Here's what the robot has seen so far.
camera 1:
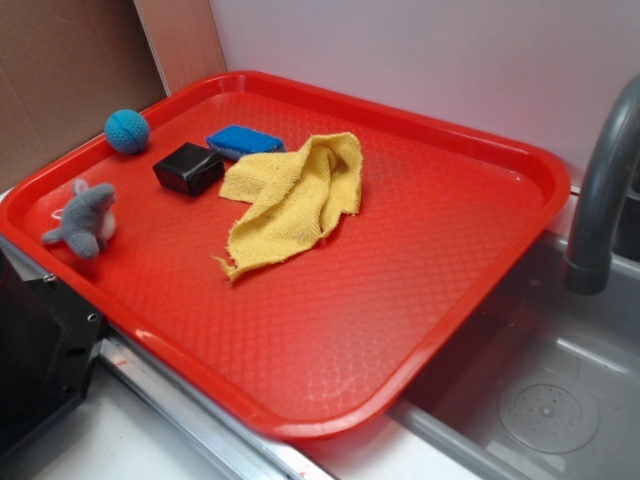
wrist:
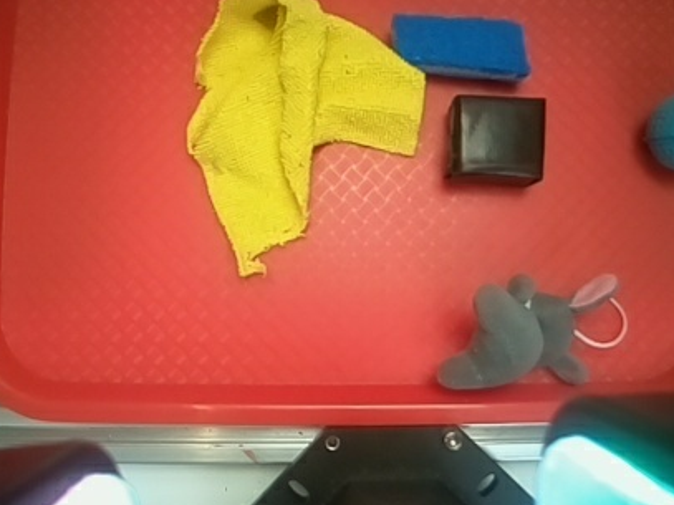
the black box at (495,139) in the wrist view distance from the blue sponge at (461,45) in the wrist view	5.5 cm
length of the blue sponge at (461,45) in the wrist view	7.0 cm
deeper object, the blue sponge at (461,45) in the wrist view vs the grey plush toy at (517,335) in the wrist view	the blue sponge
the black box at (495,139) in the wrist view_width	4.8 cm
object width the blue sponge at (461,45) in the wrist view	3.1 cm
